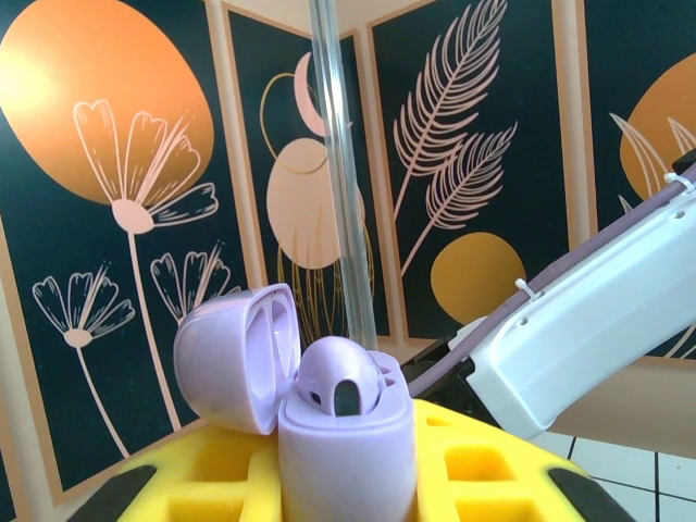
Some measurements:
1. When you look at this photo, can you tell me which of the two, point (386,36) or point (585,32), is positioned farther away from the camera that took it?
point (386,36)
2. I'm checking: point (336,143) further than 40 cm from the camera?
yes
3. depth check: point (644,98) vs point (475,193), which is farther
point (475,193)
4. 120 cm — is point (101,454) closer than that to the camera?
yes
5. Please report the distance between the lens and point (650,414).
64.7 cm
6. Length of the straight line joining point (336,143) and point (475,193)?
29.8 cm
